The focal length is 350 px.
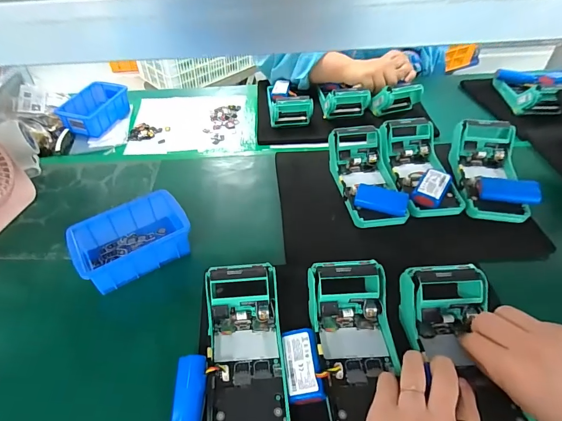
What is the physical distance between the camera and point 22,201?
20.47 inches

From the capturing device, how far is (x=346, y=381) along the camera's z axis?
34.0 cm

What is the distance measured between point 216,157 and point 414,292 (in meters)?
0.42

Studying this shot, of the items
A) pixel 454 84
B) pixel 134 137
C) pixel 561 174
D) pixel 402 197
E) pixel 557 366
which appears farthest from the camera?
pixel 454 84

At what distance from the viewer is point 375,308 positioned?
1.225ft

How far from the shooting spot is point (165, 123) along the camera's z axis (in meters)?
0.74

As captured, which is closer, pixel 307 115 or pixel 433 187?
pixel 433 187

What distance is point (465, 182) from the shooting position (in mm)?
550

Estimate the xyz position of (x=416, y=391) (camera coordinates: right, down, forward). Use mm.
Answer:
(109, 148, 294)

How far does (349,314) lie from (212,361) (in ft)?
0.49

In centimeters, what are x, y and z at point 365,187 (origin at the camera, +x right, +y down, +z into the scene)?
(11.9, -3.3, 51.8)

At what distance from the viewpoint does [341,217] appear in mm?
512

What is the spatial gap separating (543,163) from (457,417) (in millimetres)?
522

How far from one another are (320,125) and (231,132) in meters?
0.18

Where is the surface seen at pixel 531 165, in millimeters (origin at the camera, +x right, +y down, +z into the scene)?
(423, -76, 649)

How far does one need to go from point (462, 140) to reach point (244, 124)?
40.0cm

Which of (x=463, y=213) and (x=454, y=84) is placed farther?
(x=454, y=84)

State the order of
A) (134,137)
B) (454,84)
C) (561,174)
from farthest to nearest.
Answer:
(454,84)
(134,137)
(561,174)

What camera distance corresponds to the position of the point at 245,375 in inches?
13.37

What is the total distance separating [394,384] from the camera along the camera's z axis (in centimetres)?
31.0

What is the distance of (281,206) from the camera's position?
542 millimetres

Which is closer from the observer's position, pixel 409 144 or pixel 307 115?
pixel 409 144

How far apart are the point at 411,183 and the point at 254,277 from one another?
30.9cm
